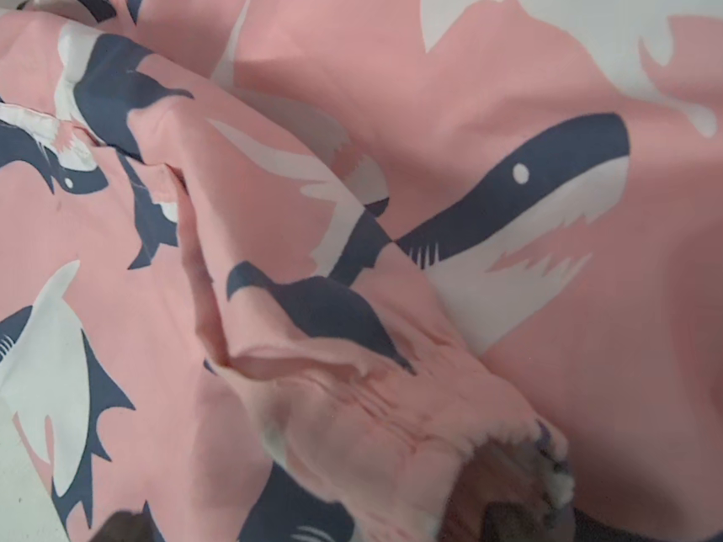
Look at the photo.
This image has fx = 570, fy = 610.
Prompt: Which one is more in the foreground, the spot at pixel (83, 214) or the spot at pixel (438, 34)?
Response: the spot at pixel (438, 34)

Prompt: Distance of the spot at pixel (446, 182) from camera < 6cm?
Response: no

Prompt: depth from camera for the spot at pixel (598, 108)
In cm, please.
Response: 12.5cm

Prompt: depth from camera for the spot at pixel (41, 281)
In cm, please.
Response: 19.2cm

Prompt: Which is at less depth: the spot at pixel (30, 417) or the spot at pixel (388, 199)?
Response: the spot at pixel (388, 199)

